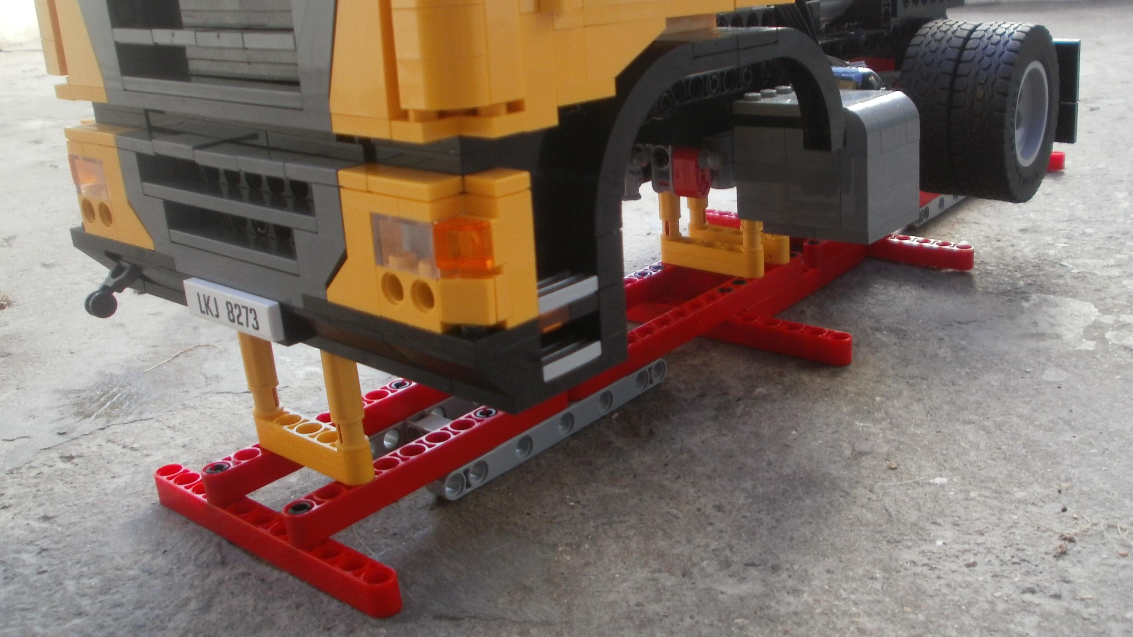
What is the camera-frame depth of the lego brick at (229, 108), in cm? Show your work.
Edge pixels: (114, 98), (327, 110)
Real size across the line of sight ≈ 4.4 cm
Apparent size = √((327 - 114)² + (110 - 98)²) = 213 px
Focal length ≈ 1090 px
Distance = focal length · real size / apparent size = 1090 · 4.4 / 213 = 22.5 cm
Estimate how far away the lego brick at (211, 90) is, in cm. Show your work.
Edge pixels: (123, 85), (302, 97)
Real size across the line of sight ≈ 3.7 cm
Apparent size = √((302 - 123)² + (97 - 85)²) = 179 px
Distance = focal length · real size / apparent size = 1090 · 3.7 / 179 = 22.5 cm
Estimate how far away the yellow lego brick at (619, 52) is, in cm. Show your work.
Edge pixels: (583, 28), (664, 28)
Real size across the line of sight ≈ 1.5 cm
Apparent size = 664 - 583 = 81 px
Distance = focal length · real size / apparent size = 1090 · 1.5 / 81 = 20.2 cm
